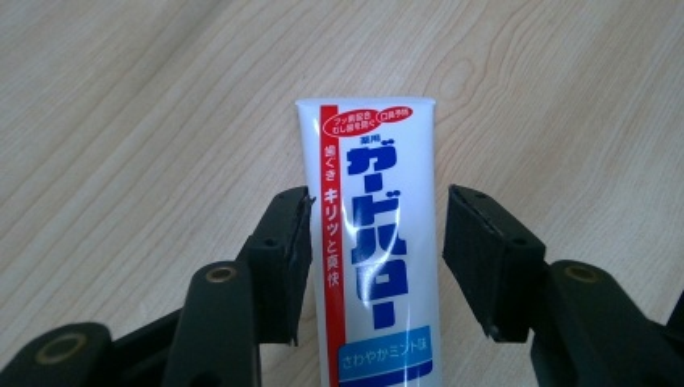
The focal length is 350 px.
Q1. I want to know how far point (x=663, y=208) is from the camera. In centimeters, please. A rough figure will do.
A1. About 16 centimetres.

Q2. quick q: point (x=481, y=236) under 15 centimetres from the cam?
A2. Yes.

Q3. Depth estimate for point (x=263, y=83), please. In centimeters, please. A rough figure will do.
A3. About 16 centimetres.

Q4. Check: point (x=539, y=194) nearer than 9 centimetres to camera?
A4. No.

Q5. quick q: point (x=500, y=123) under 10 centimetres from the cam?
A5. No.

